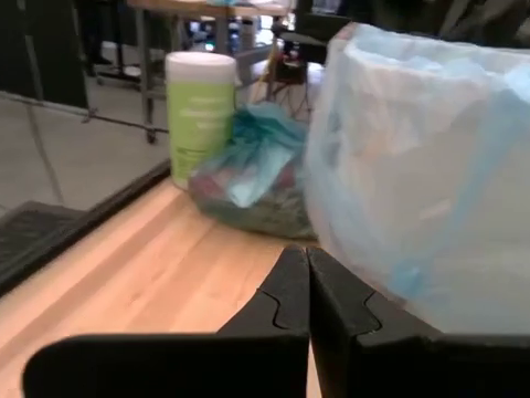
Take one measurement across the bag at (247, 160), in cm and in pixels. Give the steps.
True span ≈ 19.5 cm
Edges: (244, 107), (252, 230)
Apparent span = sqrt((252 - 244)^2 + (230 - 107)^2) = 123 px
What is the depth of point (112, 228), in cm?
51.1
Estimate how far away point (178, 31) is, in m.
3.039
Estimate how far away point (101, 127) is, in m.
3.086
